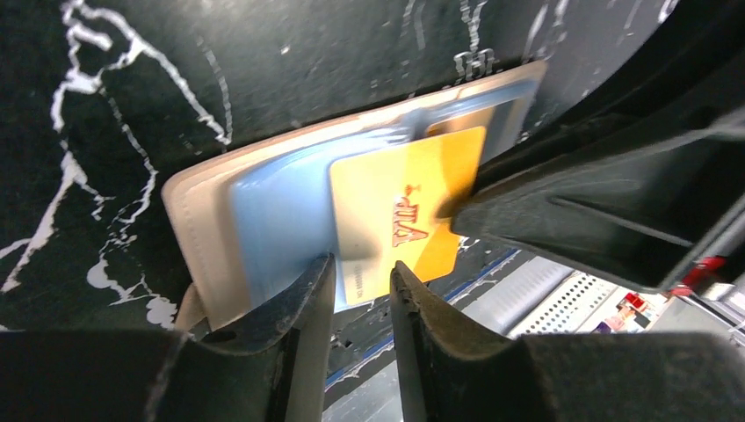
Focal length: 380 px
1. how far ahead of the gripper tips is the thin orange-gold card along its axis
a: 2.4 cm
b: 1.1 cm
b
2. gripper has to go right for the thin orange-gold card?
a: No
b: Yes
b
